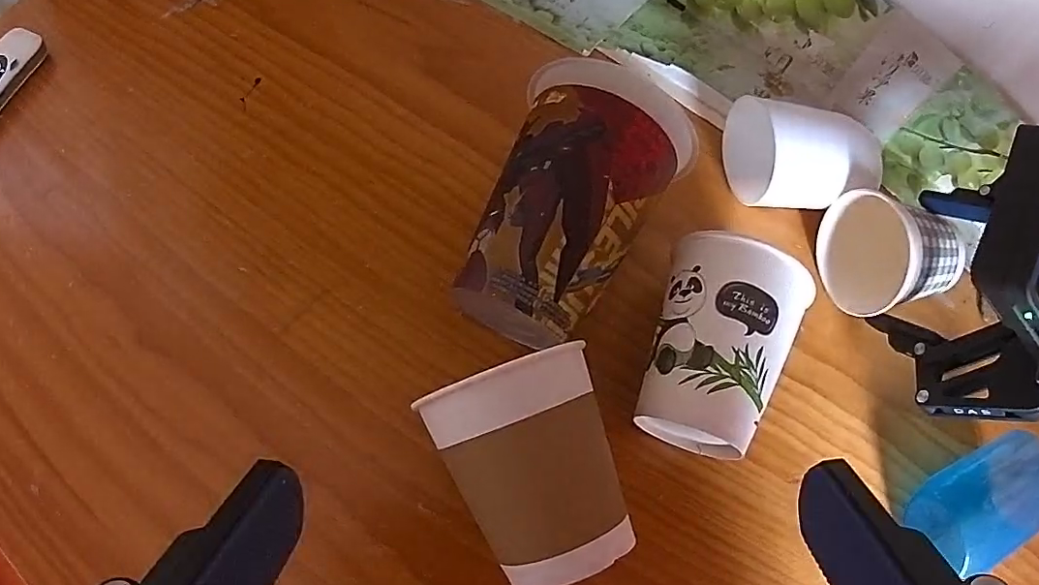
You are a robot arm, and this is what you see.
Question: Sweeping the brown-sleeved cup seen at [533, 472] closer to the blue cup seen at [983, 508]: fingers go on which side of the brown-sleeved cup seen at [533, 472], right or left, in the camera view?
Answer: left

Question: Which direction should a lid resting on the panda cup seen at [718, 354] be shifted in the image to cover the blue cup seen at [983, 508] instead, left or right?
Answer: right

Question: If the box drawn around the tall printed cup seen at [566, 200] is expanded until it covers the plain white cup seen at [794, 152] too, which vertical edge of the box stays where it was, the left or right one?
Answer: left

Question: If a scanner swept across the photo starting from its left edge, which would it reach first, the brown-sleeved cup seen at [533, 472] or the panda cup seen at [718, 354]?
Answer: the brown-sleeved cup

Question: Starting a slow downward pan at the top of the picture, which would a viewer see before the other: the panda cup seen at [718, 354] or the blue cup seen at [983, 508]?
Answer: the panda cup

